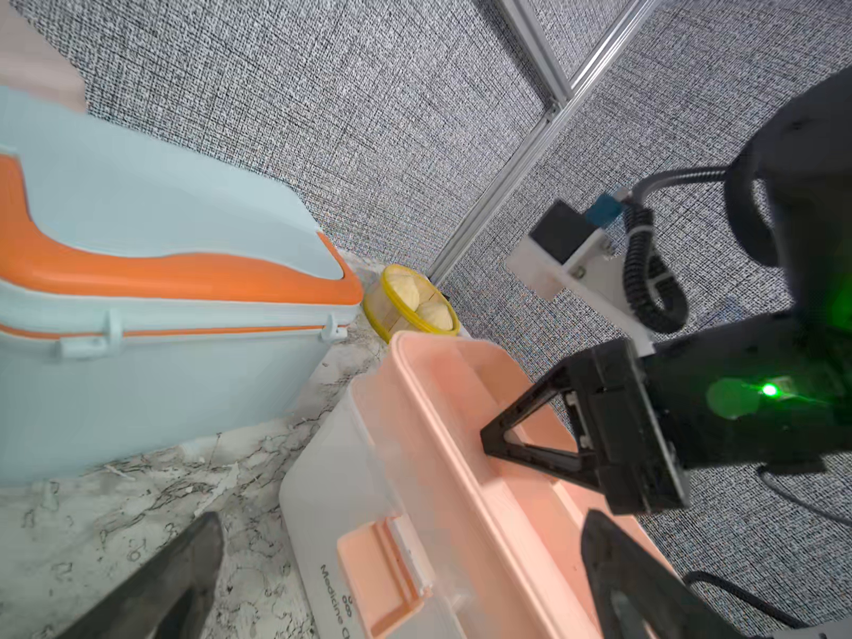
| jaw tips to the lid at (93, 218) forward along the tool axis | 104mm |
| required vertical gripper shift to the lid at (93, 218), wrist frame | up by 56mm |
| sideways offset of the lid at (93, 218) from fingertips | left by 137mm |
